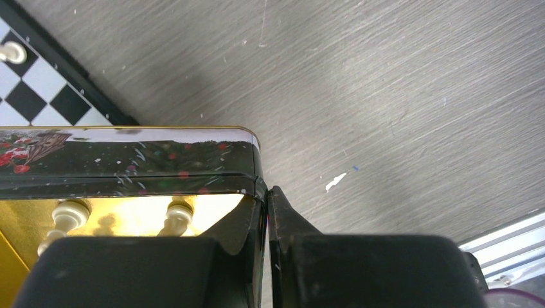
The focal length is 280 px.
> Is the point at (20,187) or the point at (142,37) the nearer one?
point at (20,187)
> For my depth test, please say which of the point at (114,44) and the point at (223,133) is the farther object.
point at (114,44)
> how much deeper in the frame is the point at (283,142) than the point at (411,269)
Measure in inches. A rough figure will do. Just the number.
11
